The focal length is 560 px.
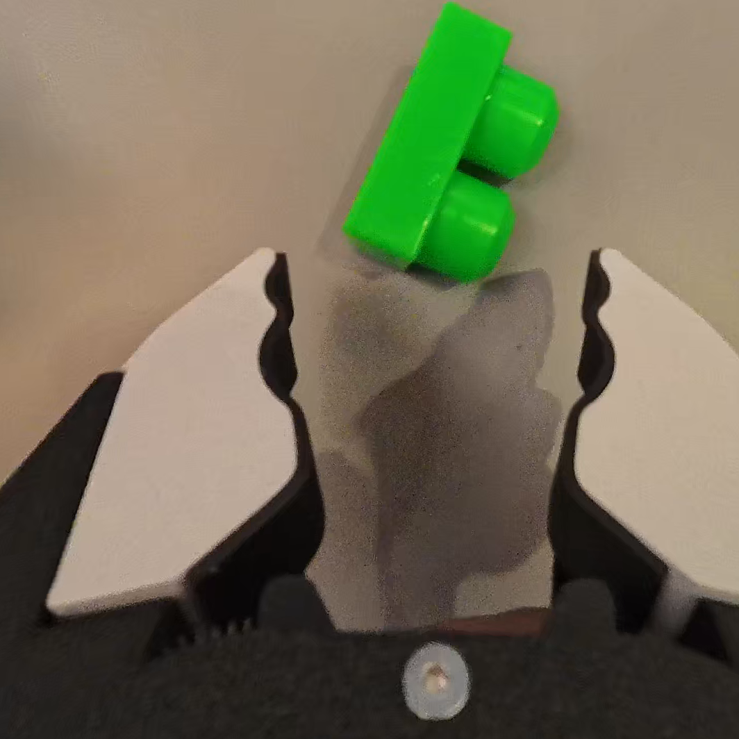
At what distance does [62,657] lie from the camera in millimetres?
63

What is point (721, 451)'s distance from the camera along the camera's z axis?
72 millimetres

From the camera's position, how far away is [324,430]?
16.9 centimetres

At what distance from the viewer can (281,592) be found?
64 millimetres

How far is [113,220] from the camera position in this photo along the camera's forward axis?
17.5cm

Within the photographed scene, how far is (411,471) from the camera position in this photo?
0.17 metres

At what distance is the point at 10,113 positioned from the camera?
17.7 centimetres

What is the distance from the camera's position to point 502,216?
0.13 m

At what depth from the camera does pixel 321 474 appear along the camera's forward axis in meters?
0.17
